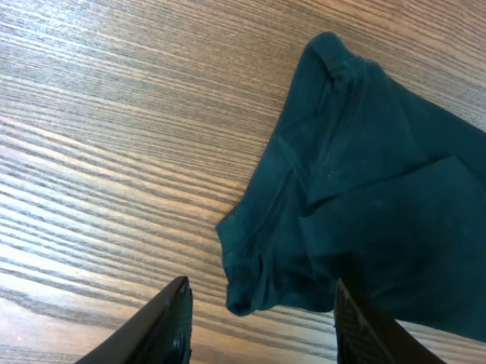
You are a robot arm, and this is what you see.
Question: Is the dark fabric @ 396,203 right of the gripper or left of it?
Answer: right

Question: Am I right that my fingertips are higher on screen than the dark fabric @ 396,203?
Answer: no

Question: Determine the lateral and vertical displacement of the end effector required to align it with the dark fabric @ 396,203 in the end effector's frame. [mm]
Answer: 95 mm right, then 62 mm down

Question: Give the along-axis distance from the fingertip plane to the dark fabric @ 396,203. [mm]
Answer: 147 mm

